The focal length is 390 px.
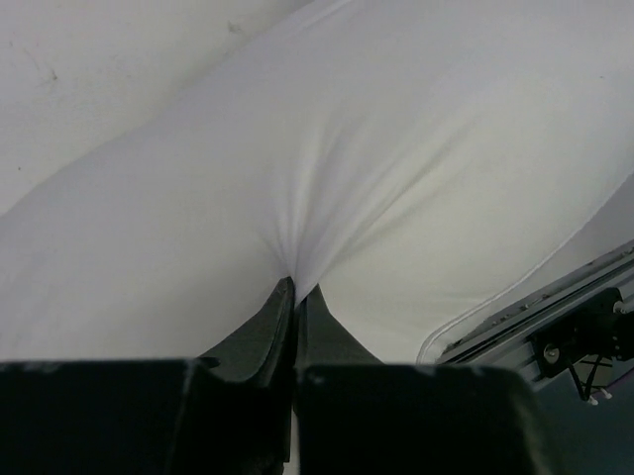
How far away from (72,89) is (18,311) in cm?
21.8

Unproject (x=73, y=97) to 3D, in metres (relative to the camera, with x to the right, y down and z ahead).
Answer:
(-0.239, -0.140, 0.385)

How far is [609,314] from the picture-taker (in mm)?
557

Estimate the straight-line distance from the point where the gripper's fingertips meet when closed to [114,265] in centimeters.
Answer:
26.0

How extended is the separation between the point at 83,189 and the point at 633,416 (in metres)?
0.833

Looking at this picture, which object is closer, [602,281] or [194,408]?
[194,408]

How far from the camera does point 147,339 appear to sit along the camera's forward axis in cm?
34.7

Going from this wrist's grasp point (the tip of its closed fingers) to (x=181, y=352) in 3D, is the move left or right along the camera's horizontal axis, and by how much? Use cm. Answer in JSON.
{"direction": "left", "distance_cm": 11.8}

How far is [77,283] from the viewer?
0.338m

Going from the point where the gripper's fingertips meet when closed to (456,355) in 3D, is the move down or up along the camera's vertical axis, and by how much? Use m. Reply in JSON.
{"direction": "down", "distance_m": 0.140}

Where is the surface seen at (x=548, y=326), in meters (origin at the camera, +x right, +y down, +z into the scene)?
(0.340, 0.128, 0.561)

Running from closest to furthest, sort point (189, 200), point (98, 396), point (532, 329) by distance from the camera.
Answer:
point (98, 396) < point (189, 200) < point (532, 329)

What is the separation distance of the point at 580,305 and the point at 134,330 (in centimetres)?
61.2

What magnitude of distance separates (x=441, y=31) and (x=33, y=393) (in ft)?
1.337

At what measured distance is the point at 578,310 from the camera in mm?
580

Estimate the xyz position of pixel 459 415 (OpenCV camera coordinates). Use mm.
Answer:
(11, 14, 31)

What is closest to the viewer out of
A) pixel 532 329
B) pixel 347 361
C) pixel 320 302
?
pixel 347 361

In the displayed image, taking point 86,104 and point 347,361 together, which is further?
point 86,104

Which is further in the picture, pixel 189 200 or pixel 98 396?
pixel 189 200

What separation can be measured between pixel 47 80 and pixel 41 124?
4.5cm

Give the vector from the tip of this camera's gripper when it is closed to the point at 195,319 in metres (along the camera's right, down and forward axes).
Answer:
(-0.105, 0.058, 0.212)

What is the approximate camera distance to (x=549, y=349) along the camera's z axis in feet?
1.815

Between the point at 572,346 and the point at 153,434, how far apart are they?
67.5 cm

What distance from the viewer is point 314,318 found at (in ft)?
0.337

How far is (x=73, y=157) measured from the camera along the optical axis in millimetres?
379

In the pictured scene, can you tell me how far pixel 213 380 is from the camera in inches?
1.57

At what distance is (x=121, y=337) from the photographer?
34.1 centimetres
